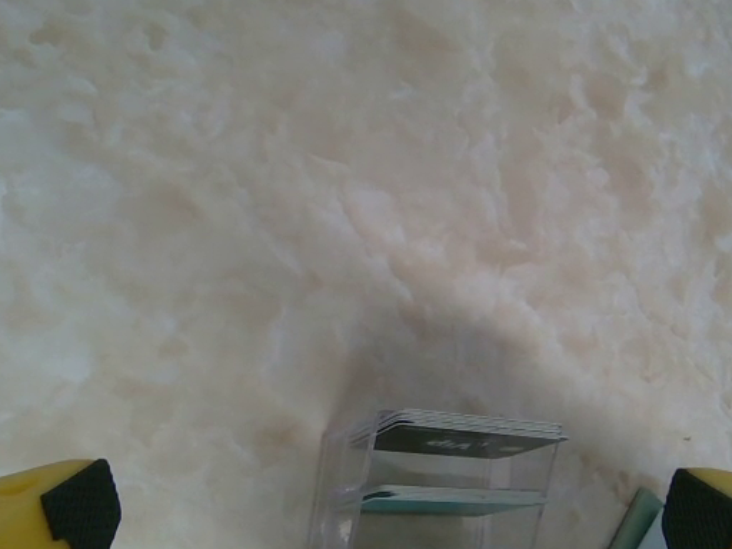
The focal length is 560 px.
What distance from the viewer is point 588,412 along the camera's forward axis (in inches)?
14.38

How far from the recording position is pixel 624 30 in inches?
15.96

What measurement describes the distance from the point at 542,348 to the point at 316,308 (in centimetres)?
15.2

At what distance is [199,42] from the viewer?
11.66 inches

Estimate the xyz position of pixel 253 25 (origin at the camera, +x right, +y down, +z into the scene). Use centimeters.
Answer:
(-6.0, -13.4, 30.7)

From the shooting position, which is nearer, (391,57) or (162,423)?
(162,423)

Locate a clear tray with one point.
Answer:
[328,512]

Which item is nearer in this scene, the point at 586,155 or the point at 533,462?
the point at 533,462

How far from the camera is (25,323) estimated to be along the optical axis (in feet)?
0.84

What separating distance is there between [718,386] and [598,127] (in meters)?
0.21

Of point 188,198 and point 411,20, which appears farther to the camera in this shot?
point 411,20

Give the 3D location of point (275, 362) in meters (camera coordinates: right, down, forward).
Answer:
(-0.047, 0.046, 0.295)

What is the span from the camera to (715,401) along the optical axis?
409mm

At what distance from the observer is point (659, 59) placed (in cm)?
41.6

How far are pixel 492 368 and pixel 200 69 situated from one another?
235 mm

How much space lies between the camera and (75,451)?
0.26 meters

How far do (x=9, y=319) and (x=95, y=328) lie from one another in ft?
0.12

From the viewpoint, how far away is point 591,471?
36.2 cm
